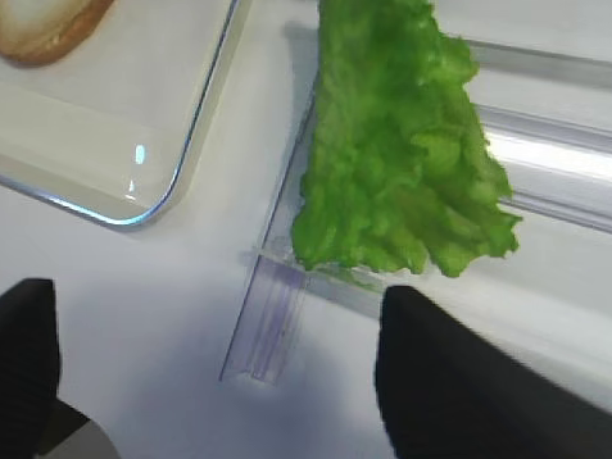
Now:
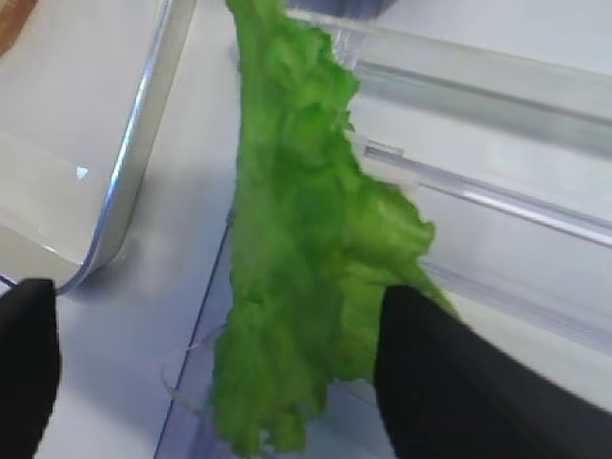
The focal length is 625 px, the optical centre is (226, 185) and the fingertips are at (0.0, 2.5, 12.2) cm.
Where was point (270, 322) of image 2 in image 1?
[360, 163]
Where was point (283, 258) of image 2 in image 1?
[372, 111]
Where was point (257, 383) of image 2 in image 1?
[348, 211]
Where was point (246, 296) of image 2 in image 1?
[335, 161]
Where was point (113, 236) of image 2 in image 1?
[185, 179]
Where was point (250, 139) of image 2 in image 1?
[337, 47]
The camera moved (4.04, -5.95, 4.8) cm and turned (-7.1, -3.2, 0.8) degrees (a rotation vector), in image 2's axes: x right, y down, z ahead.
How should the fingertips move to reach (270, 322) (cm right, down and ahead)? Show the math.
Match in image 1: (360, 163)
Lens distortion: small
Without the rotation = (360, 163) rotated by (7.1, 3.2, -0.8) degrees = (398, 82)
Disparity in y = 82 - 322 = -240 px
Pixels from centre = 82 - 185 = -103 px
Depth = (focal length × move down - pixels from centre × move ahead) / disparity = (625 × (-5.95) - (-103) × 4.8) / (-240) = (-3718.75 - (-494.4)) / (-240) = -3224.35 / (-240) = 13.4 cm
Right of the camera = (x - centre x) × depth / focal length = (270 - 226) × 13.4 / 625 = 0.9 cm
Down from the camera = (y - centre y) × depth / focal length = (322 - 185) × 13.4 / 625 = 2.9 cm
From the fingertips = (right, down, depth) - fingertips = (0.9, 2.9, 13.4) - (0.0, 2.5, 12.2) = (0.9, 0.4, 1.2) cm
If I closed now, would that point be between the fingertips? maybe
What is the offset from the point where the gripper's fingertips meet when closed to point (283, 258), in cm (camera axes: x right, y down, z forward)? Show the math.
Match in image 1: (372, 111)
Lens distortion: small
Without the rotation = (372, 111) rotated by (7.1, 3.2, -0.8) degrees = (412, 27)
Disparity in y = 27 - 258 = -231 px
Pixels from centre = 27 - 185 = -158 px
Depth = (focal length × move down - pixels from centre × move ahead) / disparity = (625 × (-5.95) - (-158) × 4.8) / (-231) = (-3718.75 - (-758.4)) / (-231) = -2960.35 / (-231) = 12.8 cm
Right of the camera = (x - centre x) × depth / focal length = (283 - 226) × 12.8 / 625 = 1.2 cm
Down from the camera = (y - centre y) × depth / focal length = (258 - 185) × 12.8 / 625 = 1.5 cm
From the fingertips = (right, down, depth) - fingertips = (1.2, 1.5, 12.8) - (0.0, 2.5, 12.2) = (1.2, -1.0, 0.6) cm
If I closed now, would that point be between the fingertips? maybe
